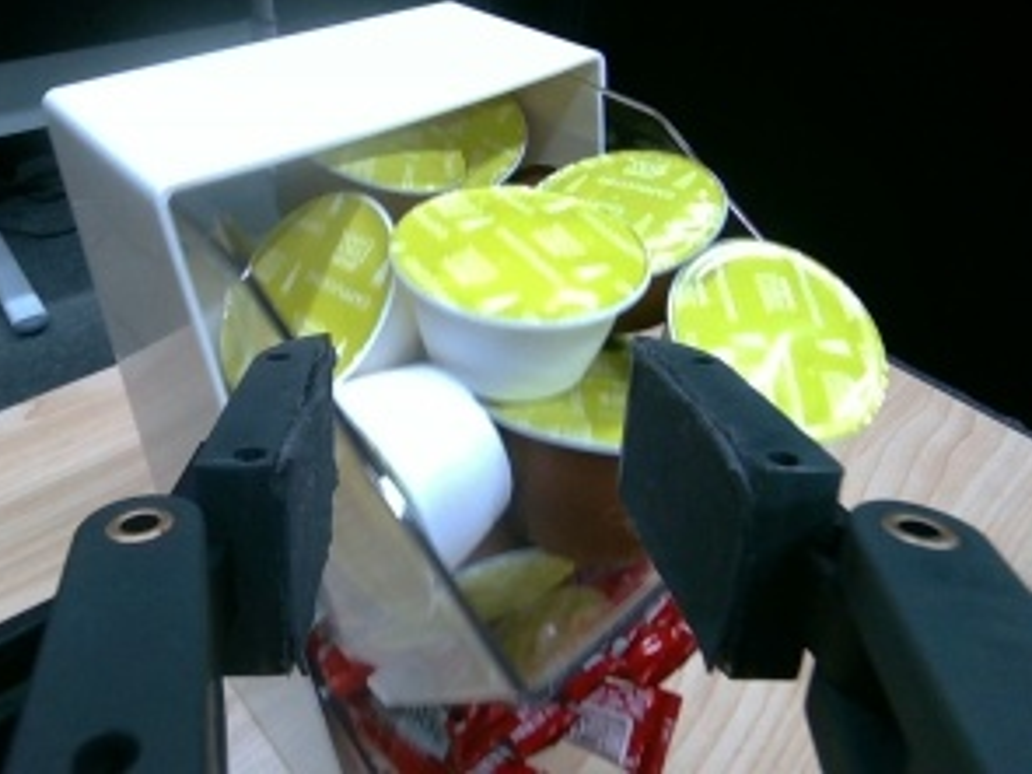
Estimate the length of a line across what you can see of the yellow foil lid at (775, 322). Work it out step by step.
True size ≈ 5.2 cm
Opposite edges: (693, 263), (881, 398)
Size in pixels = √((881 − 693)² + (398 − 263)²) = 231 px
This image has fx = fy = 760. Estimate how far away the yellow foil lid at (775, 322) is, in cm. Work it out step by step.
Depth = focal length × true size ÷ size in pixels = 760 × 5.2 ÷ 231 = 17.1 cm
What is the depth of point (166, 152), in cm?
15.9
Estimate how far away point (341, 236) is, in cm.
17.6
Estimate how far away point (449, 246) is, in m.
0.16
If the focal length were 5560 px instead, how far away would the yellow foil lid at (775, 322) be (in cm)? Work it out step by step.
Depth = focal length × true size ÷ size in pixels = 5560 × 5.2 ÷ 231 = 125.2 cm
